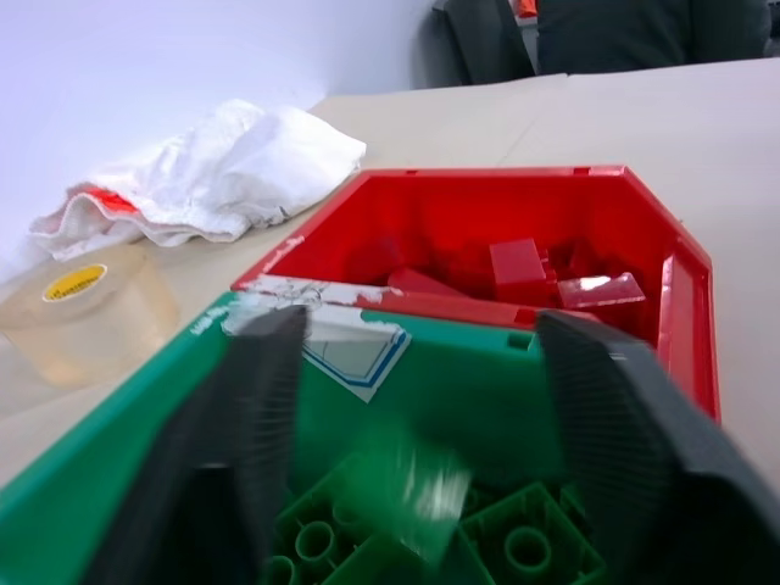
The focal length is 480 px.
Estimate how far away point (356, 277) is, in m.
0.27
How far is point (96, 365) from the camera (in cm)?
32.4
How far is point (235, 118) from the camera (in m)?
0.61
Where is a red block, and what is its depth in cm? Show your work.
Pixel: (518, 268)
Edges: (493, 278), (545, 270)
Apparent size = √((545 − 493)² + (278 − 270)²) = 53 px
Real size ≈ 2.2 cm
Distance from the camera = focal length × real size ÷ apparent size = 480 × 2.2 ÷ 53 = 19.9 cm
